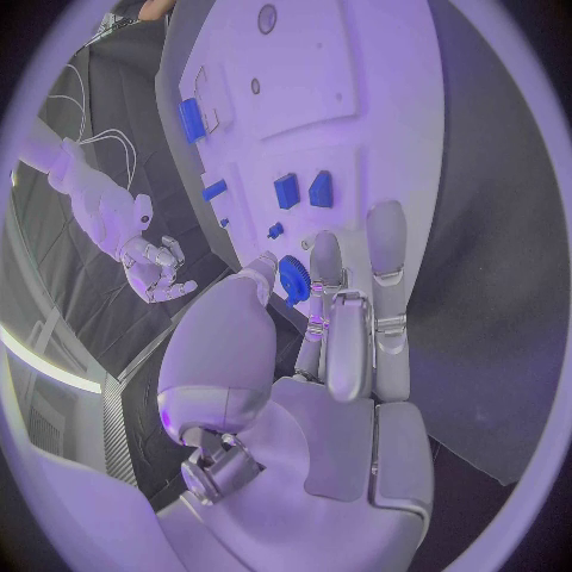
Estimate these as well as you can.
[request] Depth reading at the spot at pixel column 303, row 160? In inches, please. Digits only.
[reply] 4.6
[request] So how far away from us is the spot at pixel column 201, row 143 in this picture? In inches, please. Digits only.
[reply] 9.6
[request] What is the distance between the camera and the spot at pixel column 198, row 135? In inches, please. Digits only.
[reply] 8.1
[request] How far does the camera sit from the spot at pixel column 279, row 107? In inches, please. Digits only.
[reply] 4.0
[request] Can you tell me whether the spot at pixel column 310, row 192 or the spot at pixel column 266, row 224 is closer to the camera?
[reply] spot at pixel column 310, row 192
